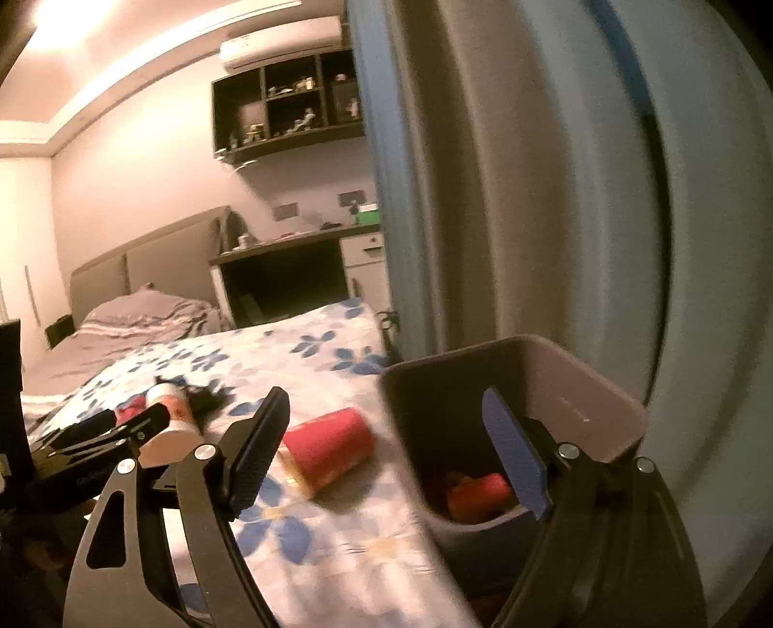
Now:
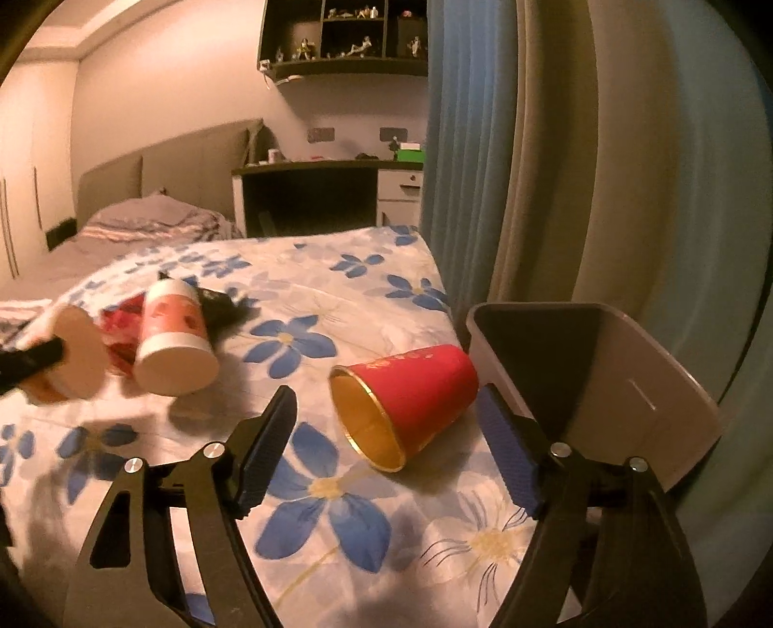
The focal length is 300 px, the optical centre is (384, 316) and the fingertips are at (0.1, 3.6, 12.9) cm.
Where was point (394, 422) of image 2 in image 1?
[301, 468]
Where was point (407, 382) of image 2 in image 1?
[311, 440]
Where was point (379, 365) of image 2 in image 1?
[294, 429]
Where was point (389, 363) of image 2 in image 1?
[303, 426]
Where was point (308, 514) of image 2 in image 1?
[261, 530]
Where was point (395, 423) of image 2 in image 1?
[302, 468]
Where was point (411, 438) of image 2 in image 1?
[311, 475]
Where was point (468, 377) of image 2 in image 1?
[355, 431]
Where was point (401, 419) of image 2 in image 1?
[302, 463]
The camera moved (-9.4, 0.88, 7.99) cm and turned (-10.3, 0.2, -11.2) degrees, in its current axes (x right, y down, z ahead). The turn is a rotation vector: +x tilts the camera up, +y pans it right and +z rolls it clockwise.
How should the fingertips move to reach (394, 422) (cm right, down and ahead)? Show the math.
In image 1: (301, 468)
Lens distortion: too large to triangulate
Estimated depth ≈ 14.8 cm
Right of the camera ≈ 0.5 cm
Down from the camera ≈ 5.5 cm
From the fingertips = (right, down, depth) − fingertips = (0.5, 5.5, 14.8) − (0.1, 3.6, 12.9) = (0.4, 1.9, 1.9) cm
Is that point where the fingertips would close? no
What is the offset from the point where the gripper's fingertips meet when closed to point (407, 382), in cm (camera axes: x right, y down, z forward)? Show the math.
In image 1: (311, 440)
Lens distortion: too large to triangulate
Estimated depth ≈ 16.9 cm
Right of the camera = (x − centre x) × depth / focal length = (407 − 384) × 16.9 / 300 = 1.3 cm
Down from the camera = (y − centre y) × depth / focal length = (382 − 316) × 16.9 / 300 = 3.7 cm
From the fingertips = (right, down, depth) − fingertips = (1.3, 3.7, 16.9) − (0.1, 3.6, 12.9) = (1.2, 0.1, 4.0) cm
Is that point where the fingertips would close? no
